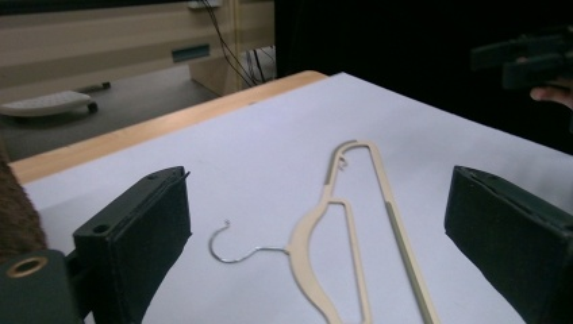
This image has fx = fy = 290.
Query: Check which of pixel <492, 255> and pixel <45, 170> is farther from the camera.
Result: pixel <45, 170>
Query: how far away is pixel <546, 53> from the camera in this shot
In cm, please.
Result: ~30.9cm
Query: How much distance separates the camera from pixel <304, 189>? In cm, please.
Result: ~37.3cm
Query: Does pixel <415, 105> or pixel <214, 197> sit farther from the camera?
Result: pixel <415, 105>
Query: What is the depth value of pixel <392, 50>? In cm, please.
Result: ~109.7cm
